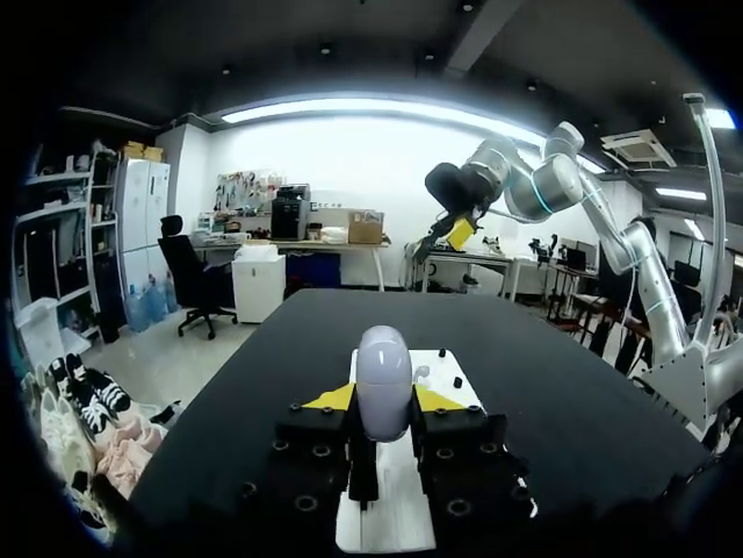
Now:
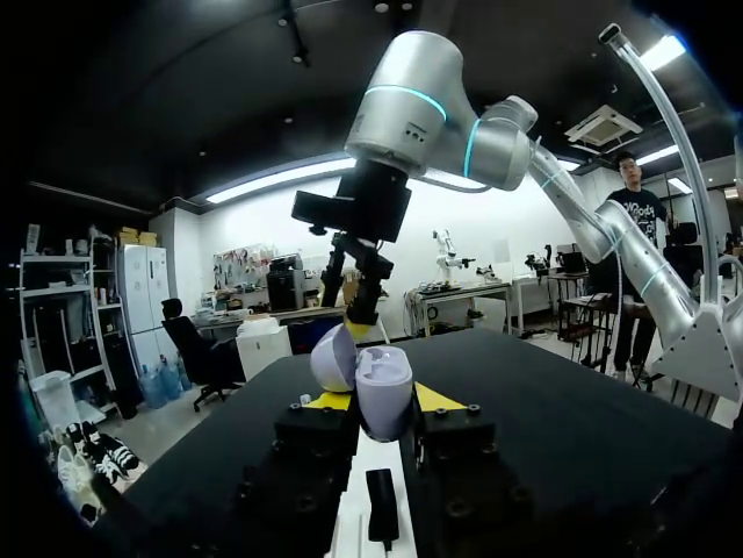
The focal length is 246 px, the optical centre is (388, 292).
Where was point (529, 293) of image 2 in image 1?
[527, 275]
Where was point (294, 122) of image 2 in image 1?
[331, 55]
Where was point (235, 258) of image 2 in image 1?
[240, 180]
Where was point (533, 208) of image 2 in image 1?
hidden
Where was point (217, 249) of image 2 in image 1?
[224, 169]
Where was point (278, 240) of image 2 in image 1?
[288, 168]
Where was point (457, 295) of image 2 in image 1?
[459, 258]
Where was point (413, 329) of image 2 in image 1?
[408, 281]
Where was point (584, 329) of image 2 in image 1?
[569, 325]
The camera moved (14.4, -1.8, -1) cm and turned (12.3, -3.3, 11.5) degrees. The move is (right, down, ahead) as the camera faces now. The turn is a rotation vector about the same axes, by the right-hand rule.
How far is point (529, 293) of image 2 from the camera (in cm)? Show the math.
Match in image 1: (527, 275)
Lens distortion: too large to triangulate
Depth by eye ≈ 309.9 cm
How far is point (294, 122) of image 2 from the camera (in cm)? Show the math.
Match in image 1: (331, 55)
Lens distortion: too large to triangulate
Depth by eye ≈ 248.1 cm
